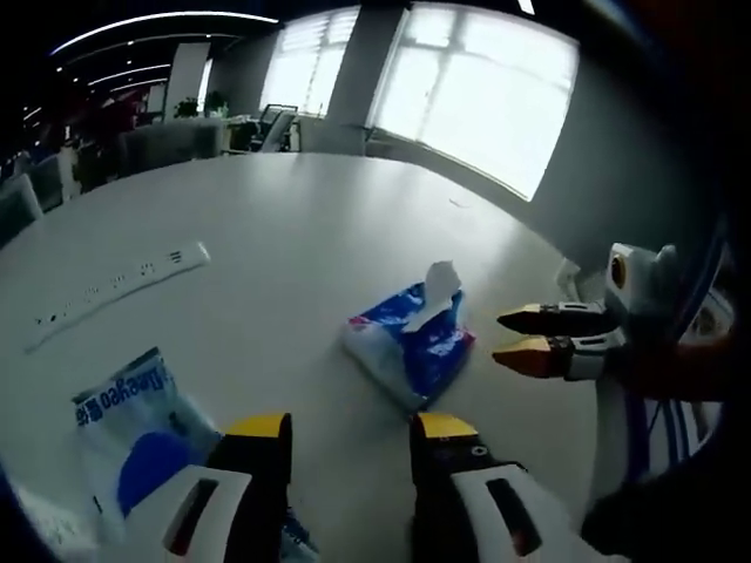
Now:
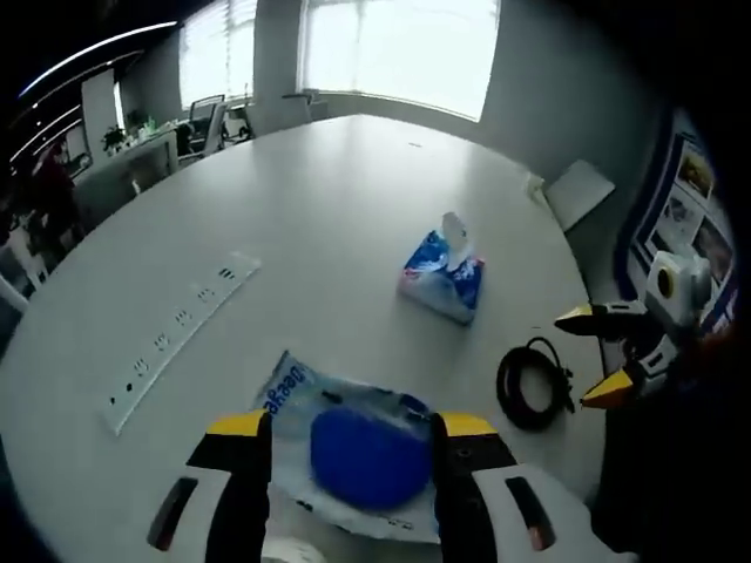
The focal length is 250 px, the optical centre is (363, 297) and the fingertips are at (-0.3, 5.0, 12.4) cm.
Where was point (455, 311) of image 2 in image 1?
[400, 390]
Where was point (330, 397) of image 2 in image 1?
[175, 423]
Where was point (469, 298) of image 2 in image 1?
[431, 381]
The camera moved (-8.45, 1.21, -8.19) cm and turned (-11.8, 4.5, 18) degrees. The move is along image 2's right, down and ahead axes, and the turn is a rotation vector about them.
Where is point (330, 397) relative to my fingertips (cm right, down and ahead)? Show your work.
Same point in image 1: (175, 423)
Lens distortion: too large to triangulate
Depth ≈ 21.4 cm
Right of the camera ≈ -3.1 cm
Down from the camera ≈ 9.1 cm
From the fingertips = (right, down, depth) − fingertips = (-3.1, 9.1, 21.4) − (-0.3, 5.0, 12.4) = (-2.8, 4.1, 9.0) cm
Between the fingers? no
